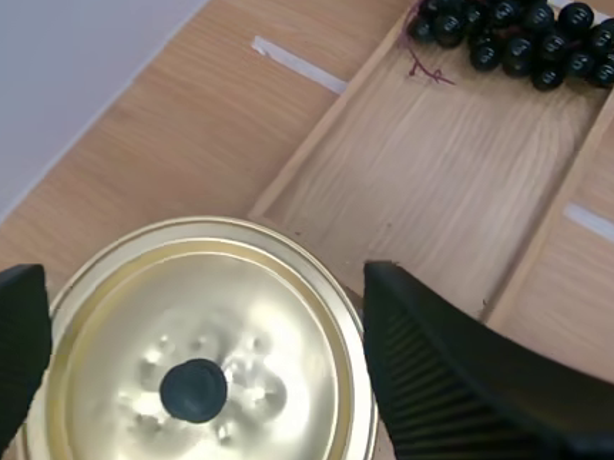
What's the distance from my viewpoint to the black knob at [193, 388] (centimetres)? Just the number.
22
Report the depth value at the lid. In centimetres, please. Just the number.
22
